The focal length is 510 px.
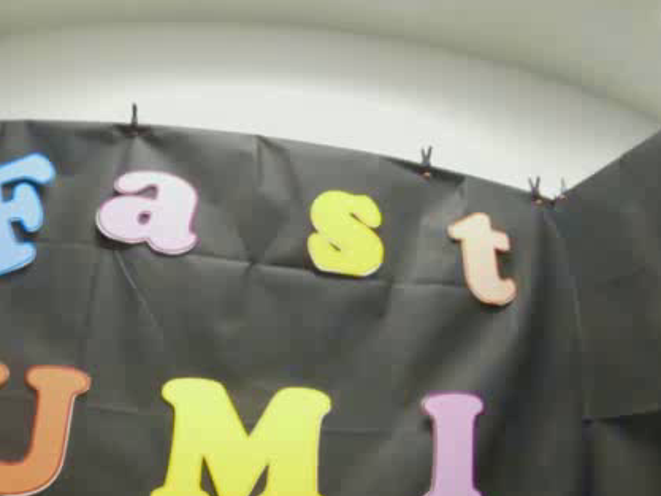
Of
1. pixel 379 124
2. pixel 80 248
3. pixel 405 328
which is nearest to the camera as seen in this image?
pixel 80 248

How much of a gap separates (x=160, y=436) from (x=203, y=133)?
0.868 meters

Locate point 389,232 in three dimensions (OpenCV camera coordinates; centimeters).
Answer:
(15.5, -5.1, 132.6)

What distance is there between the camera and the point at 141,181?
115.6 cm

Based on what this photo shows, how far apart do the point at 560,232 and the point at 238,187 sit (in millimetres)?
1027

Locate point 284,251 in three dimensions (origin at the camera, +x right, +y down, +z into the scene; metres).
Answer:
(-0.106, 0.009, 1.183)

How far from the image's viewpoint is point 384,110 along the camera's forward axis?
6.572 ft

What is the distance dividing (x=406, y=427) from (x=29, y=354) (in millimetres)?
809

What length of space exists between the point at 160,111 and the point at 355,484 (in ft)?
3.853

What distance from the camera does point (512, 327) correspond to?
1.265m

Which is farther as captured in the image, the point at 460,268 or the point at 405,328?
the point at 460,268

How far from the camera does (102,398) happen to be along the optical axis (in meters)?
0.851

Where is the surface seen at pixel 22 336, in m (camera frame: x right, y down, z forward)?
(-0.603, 0.188, 0.861)

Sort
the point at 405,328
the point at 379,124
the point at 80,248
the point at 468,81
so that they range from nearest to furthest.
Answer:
the point at 80,248 → the point at 405,328 → the point at 379,124 → the point at 468,81

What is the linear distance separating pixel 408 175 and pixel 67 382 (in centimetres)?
110.9

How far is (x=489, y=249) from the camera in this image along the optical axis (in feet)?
4.567

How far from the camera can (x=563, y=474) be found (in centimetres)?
108.6

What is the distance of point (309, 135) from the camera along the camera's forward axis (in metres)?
1.475

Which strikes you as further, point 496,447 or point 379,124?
point 379,124

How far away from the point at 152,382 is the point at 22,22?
221.2 centimetres

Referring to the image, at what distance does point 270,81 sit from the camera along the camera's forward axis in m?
1.975

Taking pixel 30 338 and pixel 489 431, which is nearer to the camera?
pixel 30 338

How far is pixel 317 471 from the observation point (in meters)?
0.915
